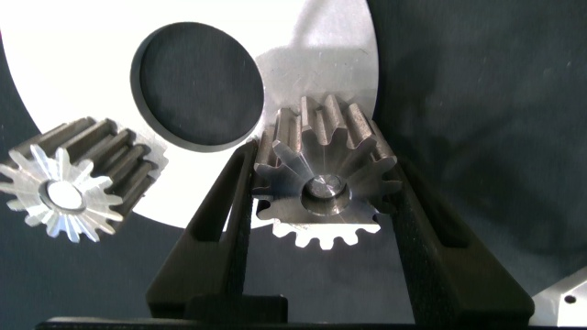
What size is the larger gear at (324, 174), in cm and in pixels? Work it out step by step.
Real span ≈ 5.2 cm
Opposite edges: (296, 232), (358, 108)
Apparent span = √((358 − 296)² + (232 − 108)²) = 139 px
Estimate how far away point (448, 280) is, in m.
0.070
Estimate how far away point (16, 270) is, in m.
0.170
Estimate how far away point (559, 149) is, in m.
0.144
